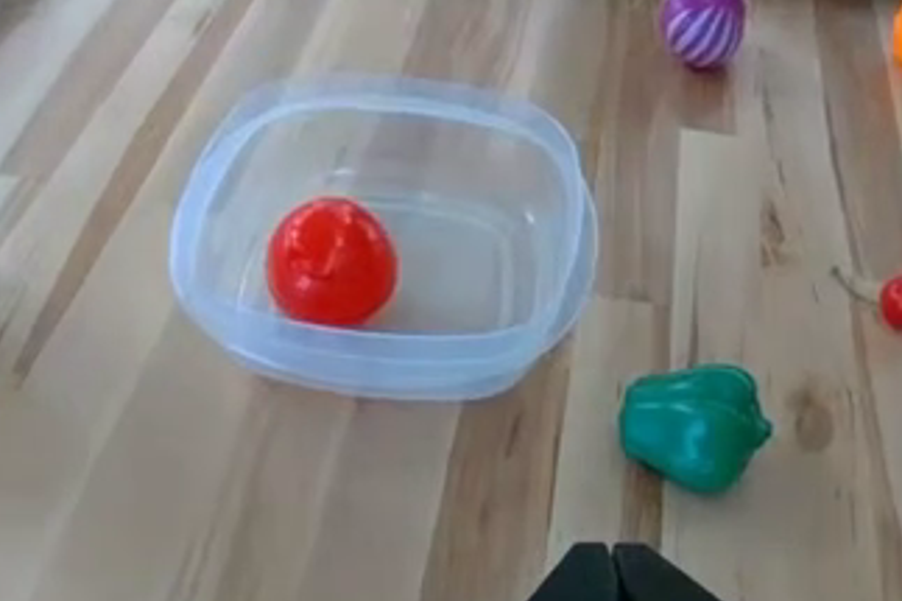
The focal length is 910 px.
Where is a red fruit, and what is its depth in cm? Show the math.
Pixel: (333, 258)
Edge pixels: (269, 261), (397, 261)
Size in the image = 397 − 269 = 128 px
Physical size ≈ 5.3 cm
Distance from the camera = focal length × physical size / size in the image = 910 × 5.3 / 128 = 37.7 cm
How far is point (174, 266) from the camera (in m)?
0.396
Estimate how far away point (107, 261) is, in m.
0.408
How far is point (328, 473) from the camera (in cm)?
35.8
